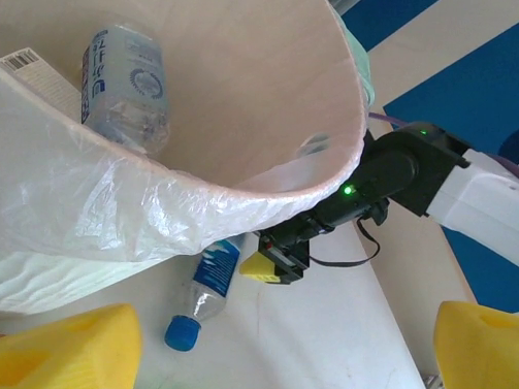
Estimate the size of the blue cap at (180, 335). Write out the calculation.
Actual size ≈ 3.4 cm
Edges: (174, 349), (190, 317)
Size in the image = √((190 − 174)² + (349 − 317)²) = 36 px
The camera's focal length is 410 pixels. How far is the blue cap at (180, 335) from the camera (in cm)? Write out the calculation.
Distance = focal length × actual size / size in the image = 410 × 3.4 / 36 = 38.7 cm
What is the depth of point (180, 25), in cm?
34.7
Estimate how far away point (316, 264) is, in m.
0.634
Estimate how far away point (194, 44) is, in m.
0.353
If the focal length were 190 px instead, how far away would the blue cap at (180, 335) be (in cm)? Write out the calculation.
Distance = focal length × actual size / size in the image = 190 × 3.4 / 36 = 17.9 cm
